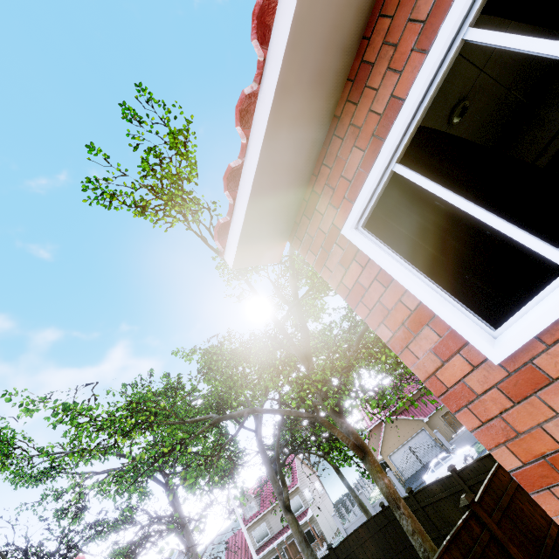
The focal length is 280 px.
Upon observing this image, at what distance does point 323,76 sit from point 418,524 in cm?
1088

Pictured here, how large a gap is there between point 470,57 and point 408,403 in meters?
42.0

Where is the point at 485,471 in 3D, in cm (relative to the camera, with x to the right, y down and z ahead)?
(700, 652, 951)

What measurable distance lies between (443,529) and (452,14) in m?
16.0

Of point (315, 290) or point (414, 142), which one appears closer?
point (414, 142)

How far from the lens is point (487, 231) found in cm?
172

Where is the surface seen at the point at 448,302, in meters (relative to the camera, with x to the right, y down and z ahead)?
(1.10, 0.15, 1.81)

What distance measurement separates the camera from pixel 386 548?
1297 cm

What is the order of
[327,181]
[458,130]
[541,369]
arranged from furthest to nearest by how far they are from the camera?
[458,130] → [327,181] → [541,369]

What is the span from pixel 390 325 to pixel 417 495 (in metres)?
14.0

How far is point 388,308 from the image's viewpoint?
217 centimetres

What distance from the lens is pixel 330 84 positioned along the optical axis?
83.2 inches

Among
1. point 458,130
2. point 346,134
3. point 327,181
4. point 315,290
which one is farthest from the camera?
point 315,290

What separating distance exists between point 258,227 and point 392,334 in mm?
1515

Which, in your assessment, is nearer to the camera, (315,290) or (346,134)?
(346,134)

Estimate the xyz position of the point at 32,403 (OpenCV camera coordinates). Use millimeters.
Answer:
(-7011, 3512, 7941)

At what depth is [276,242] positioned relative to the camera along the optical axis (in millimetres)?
2967

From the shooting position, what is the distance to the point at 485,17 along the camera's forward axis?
2615 millimetres

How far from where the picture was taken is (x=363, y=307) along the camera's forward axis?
2.36m

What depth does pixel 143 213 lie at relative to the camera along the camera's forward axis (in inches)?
348

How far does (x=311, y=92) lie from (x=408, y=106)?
0.71 m

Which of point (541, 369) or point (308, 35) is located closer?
point (541, 369)

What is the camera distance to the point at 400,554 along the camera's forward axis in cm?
1273
